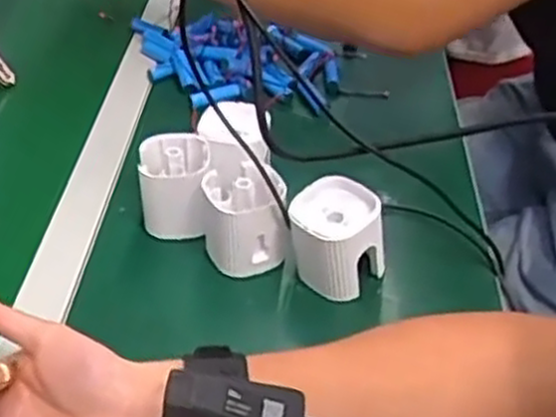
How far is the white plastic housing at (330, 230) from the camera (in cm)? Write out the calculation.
Opposite edges: (336, 175), (336, 302)
Actual size ≈ 8.8 cm
Apparent size = 302 - 175 = 127 px
Focal length ≈ 770 px
Distance from the camera = focal length × actual size / apparent size = 770 × 8.8 / 127 = 53.4 cm
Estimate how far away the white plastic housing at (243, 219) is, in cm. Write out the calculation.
Opposite edges: (243, 161), (243, 278)
Actual size ≈ 8.5 cm
Apparent size = 278 - 161 = 117 px
Distance from the camera = focal length × actual size / apparent size = 770 × 8.5 / 117 = 55.9 cm
